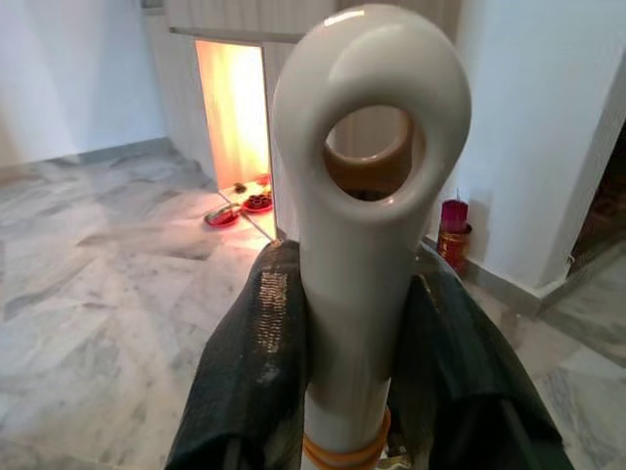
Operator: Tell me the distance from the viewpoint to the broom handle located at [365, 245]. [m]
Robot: About 0.063 metres
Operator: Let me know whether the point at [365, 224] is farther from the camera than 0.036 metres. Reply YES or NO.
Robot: YES
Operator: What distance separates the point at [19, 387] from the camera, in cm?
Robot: About 97.6 centimetres
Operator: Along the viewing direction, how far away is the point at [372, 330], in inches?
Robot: About 2.8 inches
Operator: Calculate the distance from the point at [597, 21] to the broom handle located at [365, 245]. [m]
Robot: About 1.108 metres
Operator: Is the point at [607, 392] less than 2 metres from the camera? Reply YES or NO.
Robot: YES
